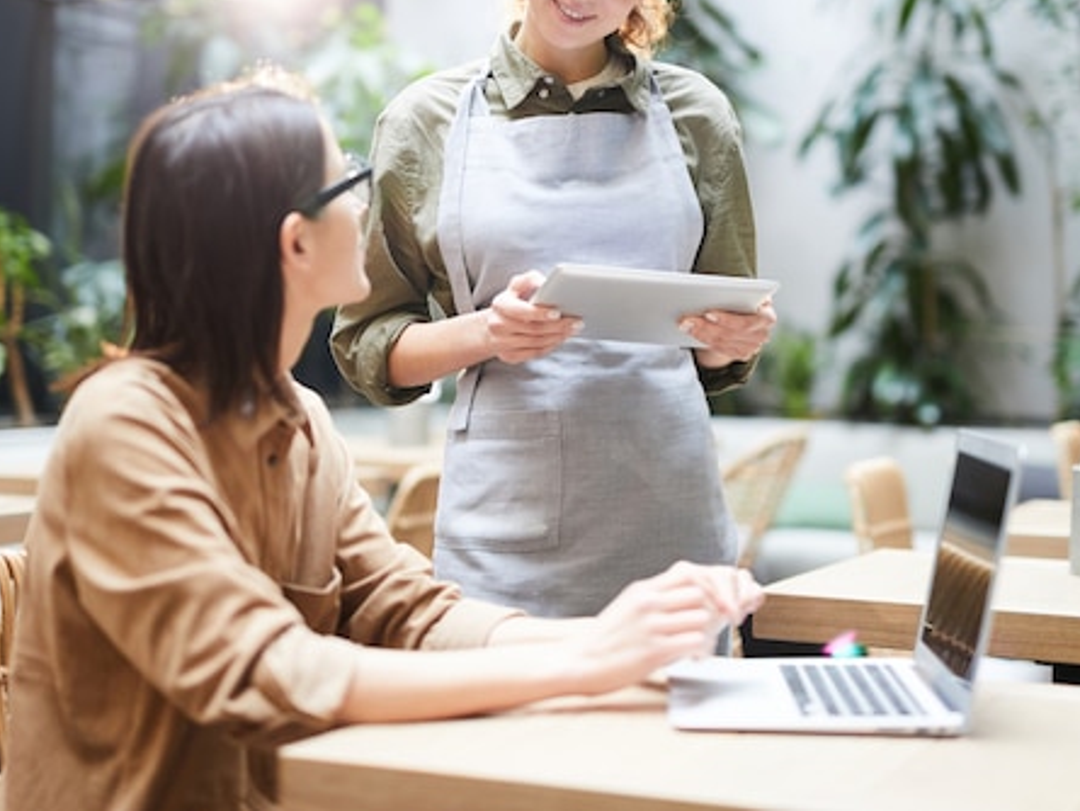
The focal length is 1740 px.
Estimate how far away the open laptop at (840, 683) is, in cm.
151.0
